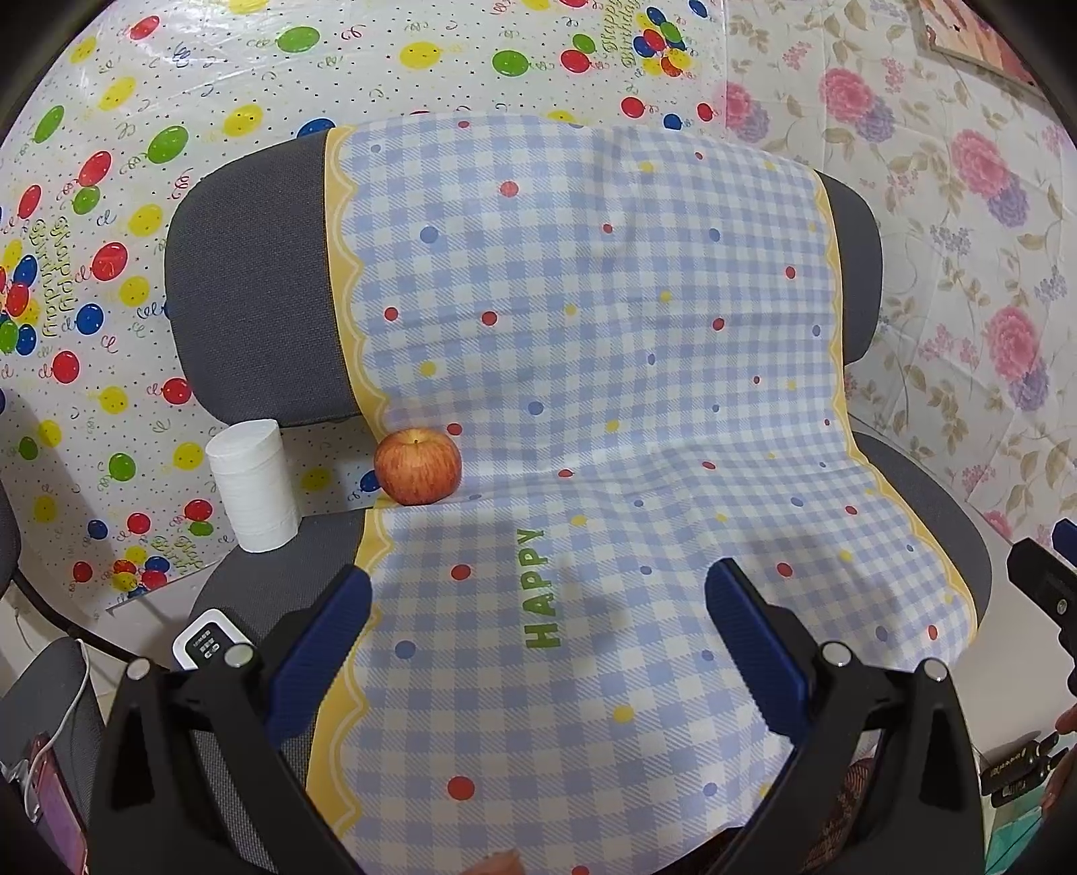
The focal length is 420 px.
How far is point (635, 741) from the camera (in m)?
0.192
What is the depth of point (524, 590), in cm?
29.1
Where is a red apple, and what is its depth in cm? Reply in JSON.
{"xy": [417, 463], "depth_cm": 35.0}
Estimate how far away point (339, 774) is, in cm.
17.1
